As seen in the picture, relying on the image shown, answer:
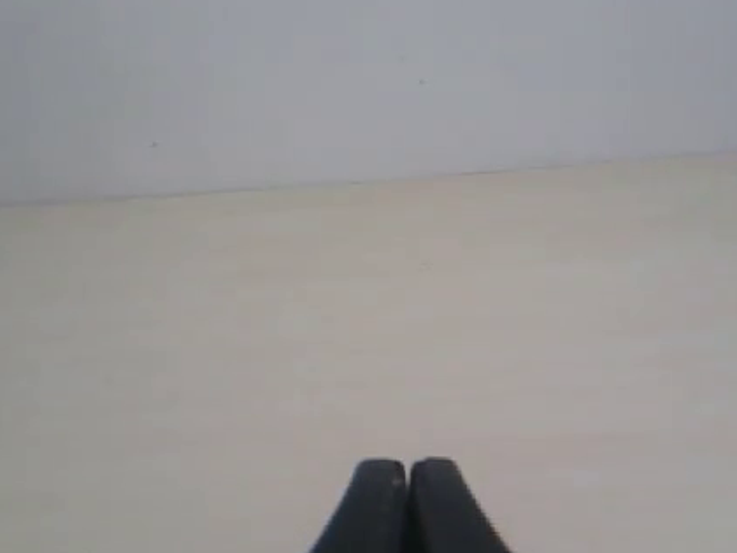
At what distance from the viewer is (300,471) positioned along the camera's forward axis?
412 millimetres

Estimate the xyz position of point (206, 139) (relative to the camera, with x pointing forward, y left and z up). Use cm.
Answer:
(68.7, 12.7, 10.8)

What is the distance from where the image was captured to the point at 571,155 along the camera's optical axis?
0.712m

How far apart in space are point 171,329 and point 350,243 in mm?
149

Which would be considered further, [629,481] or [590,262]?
[590,262]

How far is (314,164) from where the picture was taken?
0.703 m

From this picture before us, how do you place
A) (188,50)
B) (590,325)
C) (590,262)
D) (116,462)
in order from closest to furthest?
(116,462) < (590,325) < (590,262) < (188,50)

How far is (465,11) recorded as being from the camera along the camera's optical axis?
642 millimetres

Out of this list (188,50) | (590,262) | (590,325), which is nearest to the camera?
(590,325)

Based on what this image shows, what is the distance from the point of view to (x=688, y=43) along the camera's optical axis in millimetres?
665

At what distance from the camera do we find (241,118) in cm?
67.9

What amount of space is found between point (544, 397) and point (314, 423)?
121 mm

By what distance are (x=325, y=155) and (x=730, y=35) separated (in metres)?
0.329

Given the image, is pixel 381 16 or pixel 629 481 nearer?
pixel 629 481

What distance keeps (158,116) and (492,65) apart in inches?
10.22

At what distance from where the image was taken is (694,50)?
2.196ft

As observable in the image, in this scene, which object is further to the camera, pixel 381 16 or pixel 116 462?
pixel 381 16

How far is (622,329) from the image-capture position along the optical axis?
50.5 centimetres

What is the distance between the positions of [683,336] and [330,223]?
268mm

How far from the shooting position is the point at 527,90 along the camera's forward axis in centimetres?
67.9

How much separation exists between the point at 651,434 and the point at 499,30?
351mm

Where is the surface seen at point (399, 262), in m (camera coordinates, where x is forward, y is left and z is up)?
(0.588, -0.021, 0.010)

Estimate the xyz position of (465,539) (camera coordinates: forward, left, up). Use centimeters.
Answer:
(9.2, -1.0, -2.8)
